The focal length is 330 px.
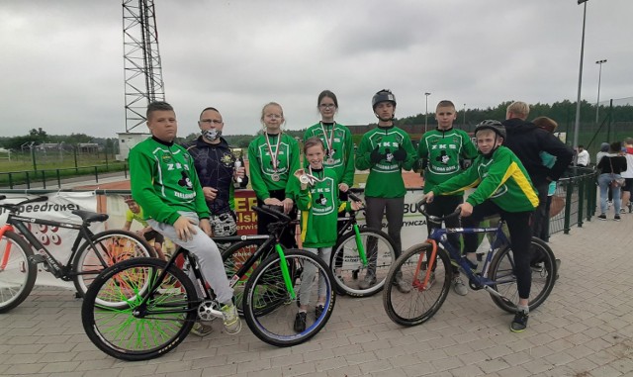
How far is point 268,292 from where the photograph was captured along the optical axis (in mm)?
3158

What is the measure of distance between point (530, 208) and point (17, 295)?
5.48 meters

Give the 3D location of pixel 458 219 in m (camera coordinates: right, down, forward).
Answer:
(1.58, 0.34, 3.71)

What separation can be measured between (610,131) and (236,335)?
18.4m

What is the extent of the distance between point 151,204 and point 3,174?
17.5 metres

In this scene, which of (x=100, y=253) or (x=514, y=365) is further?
(x=100, y=253)

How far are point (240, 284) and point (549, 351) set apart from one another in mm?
2814

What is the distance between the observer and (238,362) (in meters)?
2.81

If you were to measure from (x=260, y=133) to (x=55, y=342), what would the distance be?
2798 millimetres

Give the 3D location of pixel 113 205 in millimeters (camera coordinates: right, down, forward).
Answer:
(-2584, 214, 4250)

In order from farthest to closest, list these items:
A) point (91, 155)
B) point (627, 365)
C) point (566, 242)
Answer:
point (91, 155)
point (566, 242)
point (627, 365)

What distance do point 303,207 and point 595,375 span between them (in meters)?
2.70

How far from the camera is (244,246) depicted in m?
3.32

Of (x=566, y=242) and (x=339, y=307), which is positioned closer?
(x=339, y=307)

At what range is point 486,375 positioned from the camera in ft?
8.57

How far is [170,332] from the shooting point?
10.0 feet

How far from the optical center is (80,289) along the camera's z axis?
3766 mm

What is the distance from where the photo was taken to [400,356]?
2.86m

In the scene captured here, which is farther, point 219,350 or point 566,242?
point 566,242

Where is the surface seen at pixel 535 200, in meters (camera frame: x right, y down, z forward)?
(2.12, 0.12, 3.24)

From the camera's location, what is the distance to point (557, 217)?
7.02m

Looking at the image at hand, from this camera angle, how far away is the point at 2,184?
588 inches

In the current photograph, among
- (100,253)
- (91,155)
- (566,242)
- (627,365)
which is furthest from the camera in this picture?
(91,155)
